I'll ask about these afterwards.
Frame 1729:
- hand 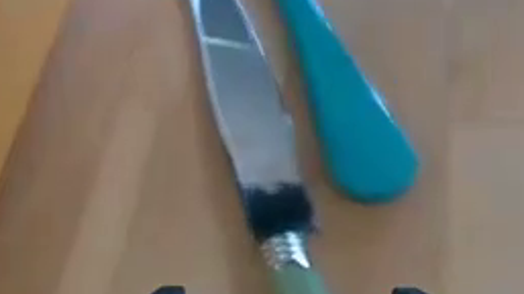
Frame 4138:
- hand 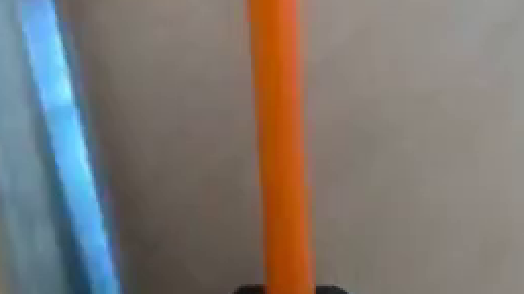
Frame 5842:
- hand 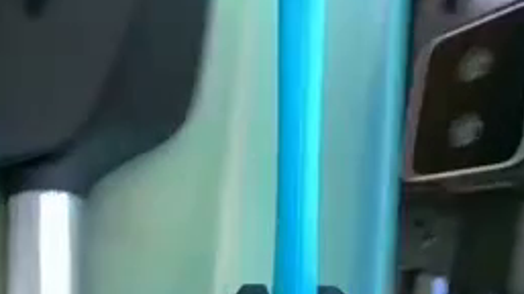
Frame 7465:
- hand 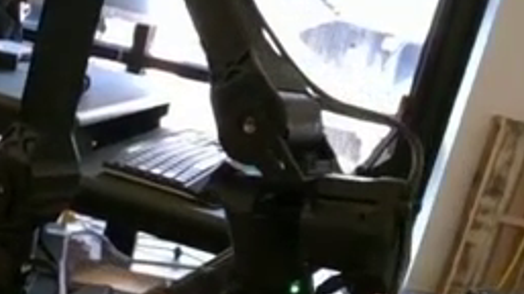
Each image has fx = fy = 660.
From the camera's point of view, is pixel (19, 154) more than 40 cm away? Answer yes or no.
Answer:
yes
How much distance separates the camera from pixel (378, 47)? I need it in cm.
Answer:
Around 343.1 cm.
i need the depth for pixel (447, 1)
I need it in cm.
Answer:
Roughly 61.4 cm.
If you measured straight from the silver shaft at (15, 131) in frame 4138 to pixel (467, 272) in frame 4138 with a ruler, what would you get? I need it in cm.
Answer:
roughly 7.5 cm
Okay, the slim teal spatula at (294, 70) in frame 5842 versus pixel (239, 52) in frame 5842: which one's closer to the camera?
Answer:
The closer one is the slim teal spatula at (294, 70) in frame 5842.
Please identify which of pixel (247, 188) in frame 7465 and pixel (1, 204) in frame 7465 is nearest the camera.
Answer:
Pixel (247, 188) in frame 7465, by the look of it.
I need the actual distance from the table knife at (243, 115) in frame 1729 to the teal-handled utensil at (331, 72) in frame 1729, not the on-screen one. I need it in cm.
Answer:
That's roughly 2.9 cm.
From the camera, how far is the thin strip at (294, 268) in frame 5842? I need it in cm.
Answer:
Maybe 9.4 cm.
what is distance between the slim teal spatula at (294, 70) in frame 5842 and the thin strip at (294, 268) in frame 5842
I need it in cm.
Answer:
Around 2.9 cm, point to point.
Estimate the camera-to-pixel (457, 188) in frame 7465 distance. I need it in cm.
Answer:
About 340.8 cm.
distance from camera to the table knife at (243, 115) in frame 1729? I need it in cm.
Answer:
It's about 18.8 cm away.
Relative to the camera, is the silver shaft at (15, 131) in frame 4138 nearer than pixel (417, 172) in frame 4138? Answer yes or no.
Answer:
yes
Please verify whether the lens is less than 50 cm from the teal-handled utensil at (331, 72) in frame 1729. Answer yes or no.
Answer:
yes
